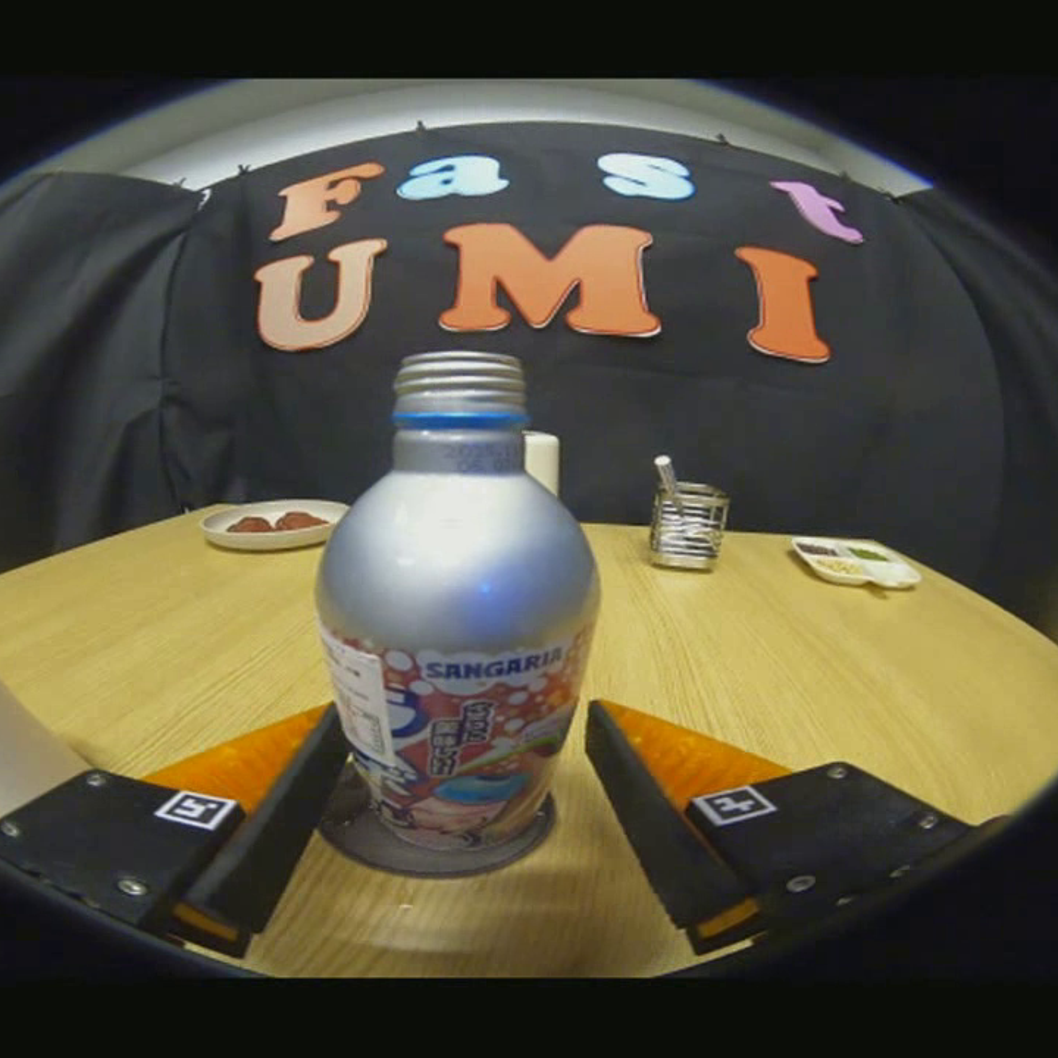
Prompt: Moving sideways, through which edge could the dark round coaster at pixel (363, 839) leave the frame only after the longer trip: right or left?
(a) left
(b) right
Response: b

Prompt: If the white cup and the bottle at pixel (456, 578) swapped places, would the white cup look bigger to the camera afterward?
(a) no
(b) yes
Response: b

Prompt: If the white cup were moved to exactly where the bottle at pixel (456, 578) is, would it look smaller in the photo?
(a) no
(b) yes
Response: a

